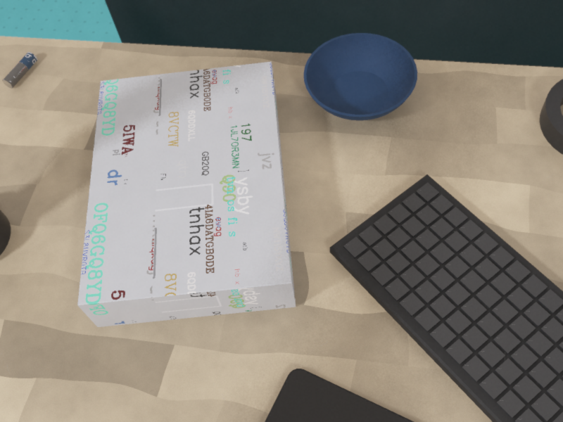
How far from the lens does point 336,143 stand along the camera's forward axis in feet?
2.244

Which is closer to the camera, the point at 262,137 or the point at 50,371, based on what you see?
the point at 50,371

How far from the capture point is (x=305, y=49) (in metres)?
1.203

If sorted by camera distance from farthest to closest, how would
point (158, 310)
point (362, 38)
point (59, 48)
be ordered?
point (59, 48) → point (362, 38) → point (158, 310)

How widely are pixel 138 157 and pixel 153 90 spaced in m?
0.089

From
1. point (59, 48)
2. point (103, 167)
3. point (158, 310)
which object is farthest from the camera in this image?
point (59, 48)

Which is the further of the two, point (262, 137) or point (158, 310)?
point (262, 137)

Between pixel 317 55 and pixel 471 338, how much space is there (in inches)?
13.98

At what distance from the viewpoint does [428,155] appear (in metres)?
0.666

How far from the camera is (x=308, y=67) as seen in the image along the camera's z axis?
27.56 inches

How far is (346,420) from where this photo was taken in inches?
20.61

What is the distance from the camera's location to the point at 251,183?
0.599 m

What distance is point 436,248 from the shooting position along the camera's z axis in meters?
0.589

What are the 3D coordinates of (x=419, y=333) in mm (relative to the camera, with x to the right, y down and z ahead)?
(121, 108, 551)

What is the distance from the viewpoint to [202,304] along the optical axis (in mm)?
566

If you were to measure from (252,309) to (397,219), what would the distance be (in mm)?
165

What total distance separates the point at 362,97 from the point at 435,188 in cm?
14.8

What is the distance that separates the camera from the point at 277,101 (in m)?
0.722

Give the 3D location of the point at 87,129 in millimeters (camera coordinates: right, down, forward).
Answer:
(-223, -94, 723)

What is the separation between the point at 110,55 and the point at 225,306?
38.6 centimetres

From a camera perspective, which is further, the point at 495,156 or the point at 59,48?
the point at 59,48

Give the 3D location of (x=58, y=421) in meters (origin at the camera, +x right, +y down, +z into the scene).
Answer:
(-0.195, 0.185, 0.551)

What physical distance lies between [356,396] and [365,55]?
39.1cm
